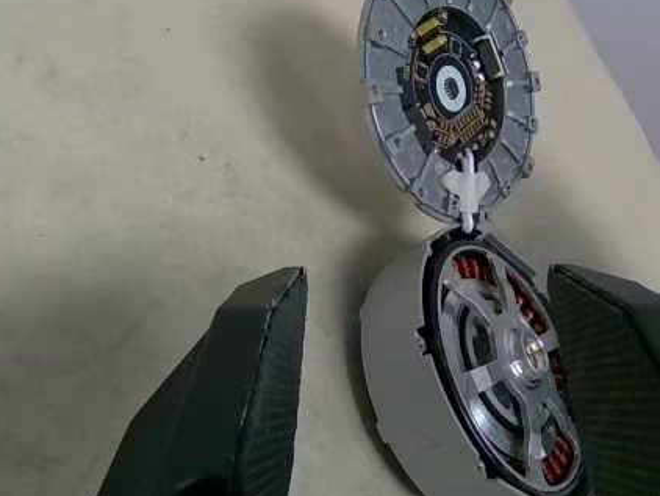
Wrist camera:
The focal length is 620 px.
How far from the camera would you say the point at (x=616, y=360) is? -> 3.0in
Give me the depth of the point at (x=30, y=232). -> 5.1in
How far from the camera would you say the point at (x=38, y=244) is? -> 5.1in
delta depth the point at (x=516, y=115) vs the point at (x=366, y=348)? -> 2.0in
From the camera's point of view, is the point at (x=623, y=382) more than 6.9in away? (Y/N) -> N
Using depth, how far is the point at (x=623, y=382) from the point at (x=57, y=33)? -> 6.0in
